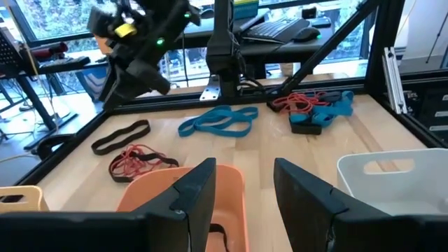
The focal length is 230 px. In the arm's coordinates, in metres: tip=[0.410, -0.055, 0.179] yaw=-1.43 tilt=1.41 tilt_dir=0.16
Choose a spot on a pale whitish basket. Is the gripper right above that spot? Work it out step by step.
Pale whitish basket: pixel (403, 192)
Where the gripper would land: below the image
Error right in the image ≈ 0.194 m
Error up in the image ≈ 0.122 m
Image right, in the arm's axes = (cos(yaw), sin(yaw)) = (cos(-1.43), sin(-1.43)) = (0.140, -0.990)
Image up, in the arm's axes = (-sin(yaw), cos(yaw)) = (0.990, 0.140)
Move = error right * image right + error up * image up = 0.194 * (0.140, -0.990) + 0.122 * (0.990, 0.140) = (0.148, -0.175) m
New position = tip + move = (0.410, -0.055) + (0.148, -0.175) = (0.558, -0.230) m
Distance to move = sqrt(0.148^2 + (-0.175)^2) = 0.229 m
Lined up (within 0.02 m)? 0.229 >= 0.02, so no
